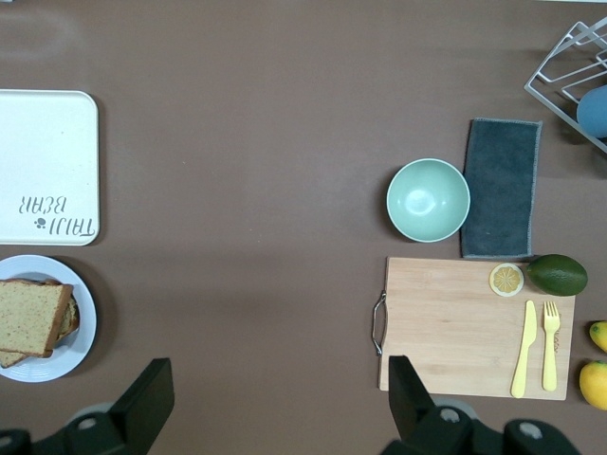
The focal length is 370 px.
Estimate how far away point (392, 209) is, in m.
0.605
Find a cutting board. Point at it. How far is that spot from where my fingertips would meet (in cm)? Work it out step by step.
Where the fingertips would meet: at (281, 362), depth ≈ 16.4 cm
Cutting board: at (458, 331), depth ≈ 63.2 cm
Ahead = object depth − fingertip depth = 63.2 − 16.4 = 46.8 cm
Right of the fingertips ≈ 27.6 cm
Down from the fingertips ≈ 11.8 cm
Distance = √(ahead² + right² + down²) = √(46.8² + 27.6² + 11.8²) = 55.6 cm
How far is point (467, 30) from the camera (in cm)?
61.4
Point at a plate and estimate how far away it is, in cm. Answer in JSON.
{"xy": [70, 351], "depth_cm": 62.8}
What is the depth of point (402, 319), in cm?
63.3
